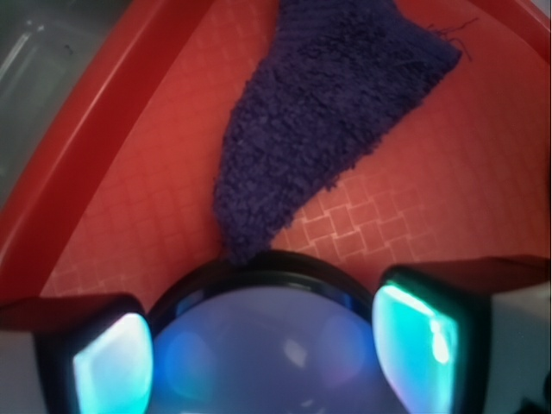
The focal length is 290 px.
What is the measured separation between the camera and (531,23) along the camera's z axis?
0.348ft

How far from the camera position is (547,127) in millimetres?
110

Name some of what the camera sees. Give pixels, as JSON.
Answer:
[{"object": "dome", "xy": [276, 331]}]
